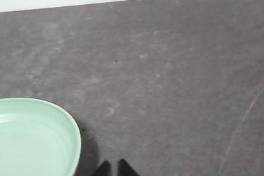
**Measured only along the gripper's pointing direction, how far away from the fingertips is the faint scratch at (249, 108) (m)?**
0.198 metres

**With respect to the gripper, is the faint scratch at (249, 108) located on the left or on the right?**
Right

